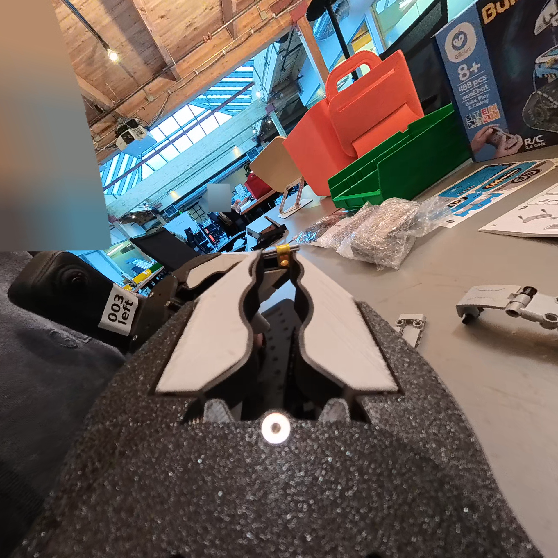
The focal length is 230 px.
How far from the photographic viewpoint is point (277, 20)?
4.266 m

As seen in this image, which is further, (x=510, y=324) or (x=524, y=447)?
(x=510, y=324)

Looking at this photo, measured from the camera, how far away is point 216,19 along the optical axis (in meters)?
3.944

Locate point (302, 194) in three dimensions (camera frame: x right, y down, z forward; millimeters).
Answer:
(144, -517, 1440)

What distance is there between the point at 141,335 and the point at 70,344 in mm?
70

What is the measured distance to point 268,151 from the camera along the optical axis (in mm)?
1108

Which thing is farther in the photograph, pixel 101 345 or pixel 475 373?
pixel 101 345

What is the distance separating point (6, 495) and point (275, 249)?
19.3cm

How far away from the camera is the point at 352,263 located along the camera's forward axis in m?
0.396

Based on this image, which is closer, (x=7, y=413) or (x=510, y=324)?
(x=7, y=413)

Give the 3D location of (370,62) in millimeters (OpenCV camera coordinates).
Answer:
(242, -575, 621)

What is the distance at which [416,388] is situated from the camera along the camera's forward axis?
6.3cm

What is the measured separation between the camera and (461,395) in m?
0.158

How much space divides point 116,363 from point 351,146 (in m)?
0.706

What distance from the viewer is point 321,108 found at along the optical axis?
624mm

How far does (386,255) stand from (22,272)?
1.156ft

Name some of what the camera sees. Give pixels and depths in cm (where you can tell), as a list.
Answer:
- booklet [528,217]: 25.1 cm
- sticker sheet [488,184]: 36.0 cm
- green bin [392,169]: 43.8 cm
- thin grey axle [268,252]
- orange tote [347,120]: 61.7 cm

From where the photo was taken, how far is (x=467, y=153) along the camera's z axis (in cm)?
48.1
